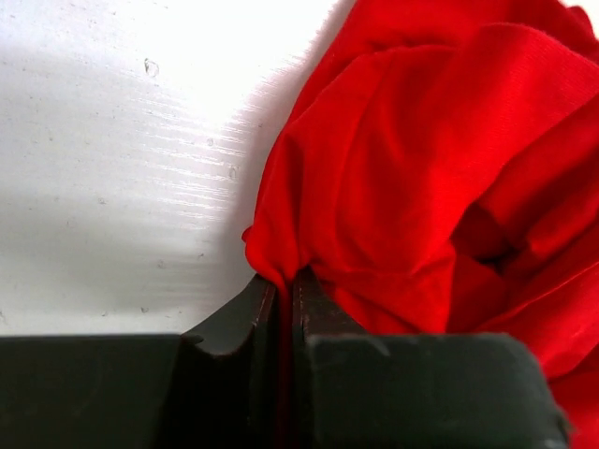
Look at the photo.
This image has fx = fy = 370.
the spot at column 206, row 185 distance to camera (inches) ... 5.0
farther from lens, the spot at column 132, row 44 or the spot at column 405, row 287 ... spot at column 405, row 287
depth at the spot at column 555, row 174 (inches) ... 4.9
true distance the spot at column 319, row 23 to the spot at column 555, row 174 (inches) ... 3.7
